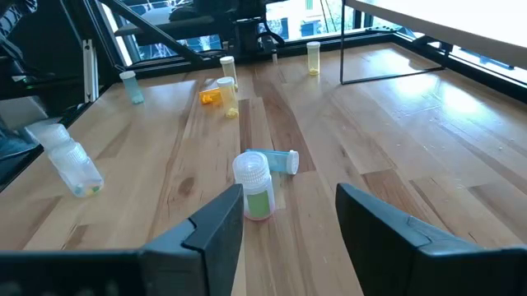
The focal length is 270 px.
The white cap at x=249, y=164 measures 3.0cm across.
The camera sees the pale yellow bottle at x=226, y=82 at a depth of 40.8cm.
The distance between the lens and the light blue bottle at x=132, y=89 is 53.4cm.
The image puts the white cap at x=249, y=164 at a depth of 23.2cm.
